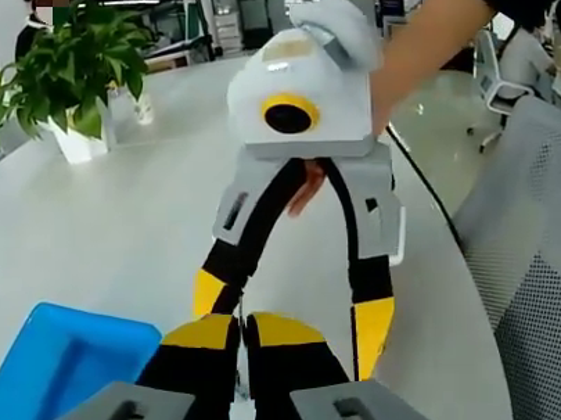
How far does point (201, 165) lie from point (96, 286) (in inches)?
9.95

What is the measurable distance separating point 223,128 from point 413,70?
1.424 ft

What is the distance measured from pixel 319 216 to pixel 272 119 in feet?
0.640

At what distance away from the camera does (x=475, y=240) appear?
25.5 centimetres

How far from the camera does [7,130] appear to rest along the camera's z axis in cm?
164.5

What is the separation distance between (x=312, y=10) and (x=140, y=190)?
1.199 ft

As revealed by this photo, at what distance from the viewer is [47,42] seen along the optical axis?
0.362m

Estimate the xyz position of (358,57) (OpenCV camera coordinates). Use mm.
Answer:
(41, -73, 127)

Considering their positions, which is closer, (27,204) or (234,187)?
(234,187)

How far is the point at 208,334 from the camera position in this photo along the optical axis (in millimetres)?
95

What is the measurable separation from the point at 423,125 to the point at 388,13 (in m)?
3.836

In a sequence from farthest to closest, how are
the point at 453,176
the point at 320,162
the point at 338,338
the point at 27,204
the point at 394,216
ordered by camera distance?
1. the point at 453,176
2. the point at 27,204
3. the point at 338,338
4. the point at 320,162
5. the point at 394,216

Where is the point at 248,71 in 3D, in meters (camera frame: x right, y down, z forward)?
(-0.014, -0.065, 0.127)

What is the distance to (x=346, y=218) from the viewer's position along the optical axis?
0.161m

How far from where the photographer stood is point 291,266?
0.873 ft

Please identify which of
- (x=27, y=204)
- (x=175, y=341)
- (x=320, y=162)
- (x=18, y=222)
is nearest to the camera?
(x=175, y=341)

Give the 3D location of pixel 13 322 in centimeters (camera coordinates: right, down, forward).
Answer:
(-27.9, 13.4, 19.9)

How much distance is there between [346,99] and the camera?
12.7 cm

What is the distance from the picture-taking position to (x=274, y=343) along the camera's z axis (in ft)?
0.291

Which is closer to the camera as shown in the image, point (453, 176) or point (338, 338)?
point (338, 338)

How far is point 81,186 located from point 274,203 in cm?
43.1

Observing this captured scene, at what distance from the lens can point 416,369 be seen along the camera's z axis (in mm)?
171
